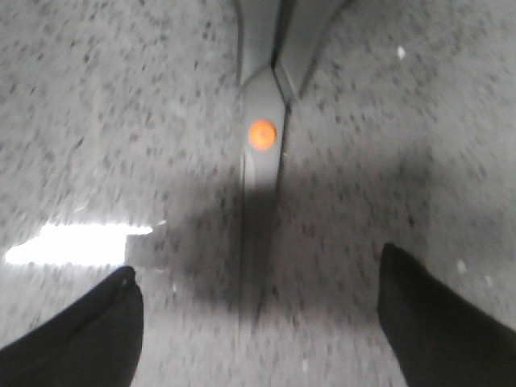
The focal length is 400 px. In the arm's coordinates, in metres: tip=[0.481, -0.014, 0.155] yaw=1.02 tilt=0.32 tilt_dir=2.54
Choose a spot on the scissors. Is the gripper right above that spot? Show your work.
Scissors: pixel (280, 32)
Spot straight below the gripper: (263, 263)
Offset right in the image: about 0.007 m
Offset up in the image: about 0.084 m
Image right, in the arm's axes = (cos(yaw), sin(yaw)) = (cos(1.02), sin(1.02)) = (0.523, 0.852)
Image up, in the arm's axes = (-sin(yaw), cos(yaw)) = (-0.852, 0.523)
Move = offset right * image right + offset up * image up = 0.007 * (0.523, 0.852) + 0.084 * (-0.852, 0.523) = (-0.068, 0.050) m
New position = tip + move = (0.481, -0.014) + (-0.068, 0.050) = (0.413, 0.036) m
Length of the move = sqrt((-0.068)^2 + 0.050^2) = 0.084 m
Lined up (within 0.02 m)? 0.084 >= 0.02, so no
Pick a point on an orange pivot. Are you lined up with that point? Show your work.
Orange pivot: pixel (262, 132)
Spot straight below the gripper: (263, 263)
Offset right in the image: about 0.000 m
Offset up in the image: about 0.049 m
Image right, in the arm's axes = (cos(yaw), sin(yaw)) = (cos(1.02), sin(1.02)) = (0.523, 0.852)
Image up, in the arm's axes = (-sin(yaw), cos(yaw)) = (-0.852, 0.523)
Move = offset right * image right + offset up * image up = 0.000 * (0.523, 0.852) + 0.049 * (-0.852, 0.523) = (-0.042, 0.026) m
New position = tip + move = (0.481, -0.014) + (-0.042, 0.026) = (0.439, 0.012) m
Length of the move = sqrt((-0.042)^2 + 0.026^2) = 0.049 m
Lined up (within 0.02 m)? 0.049 >= 0.02, so no
